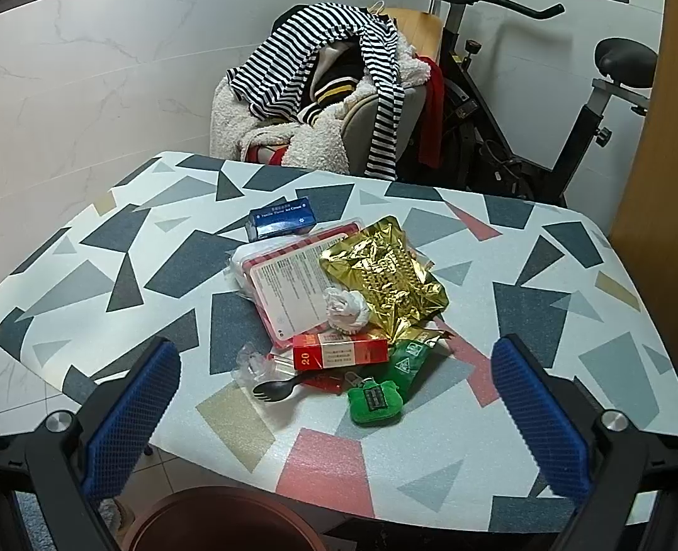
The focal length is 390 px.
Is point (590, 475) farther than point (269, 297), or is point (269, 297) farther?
point (269, 297)

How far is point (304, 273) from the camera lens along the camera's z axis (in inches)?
17.01

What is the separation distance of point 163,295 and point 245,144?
27.11 inches

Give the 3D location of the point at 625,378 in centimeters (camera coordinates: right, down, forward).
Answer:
(33.5, 13.2, 35.4)

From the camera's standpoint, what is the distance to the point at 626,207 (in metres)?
0.563

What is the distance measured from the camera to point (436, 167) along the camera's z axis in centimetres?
118.0

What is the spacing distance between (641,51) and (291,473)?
1108 mm

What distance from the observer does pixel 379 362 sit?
361 mm

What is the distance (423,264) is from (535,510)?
31.6 cm

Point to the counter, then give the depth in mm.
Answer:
(72, 270), 497 mm

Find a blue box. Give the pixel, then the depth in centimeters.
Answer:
(282, 216), 48.6 centimeters

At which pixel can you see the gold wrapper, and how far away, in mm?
(386,274), 436 mm

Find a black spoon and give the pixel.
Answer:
(276,386)

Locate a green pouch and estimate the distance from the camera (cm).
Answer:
(375,399), 33.9 cm

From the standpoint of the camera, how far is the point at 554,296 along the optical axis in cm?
47.1

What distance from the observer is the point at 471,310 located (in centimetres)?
45.9

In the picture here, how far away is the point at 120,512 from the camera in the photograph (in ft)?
2.023

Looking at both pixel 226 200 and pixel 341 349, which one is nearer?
pixel 341 349

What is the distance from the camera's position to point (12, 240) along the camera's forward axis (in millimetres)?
1045

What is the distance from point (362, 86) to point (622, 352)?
780 mm

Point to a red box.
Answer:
(340, 352)

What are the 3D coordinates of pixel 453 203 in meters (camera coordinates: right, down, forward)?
(0.207, -0.128, 0.670)

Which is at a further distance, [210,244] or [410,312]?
[210,244]
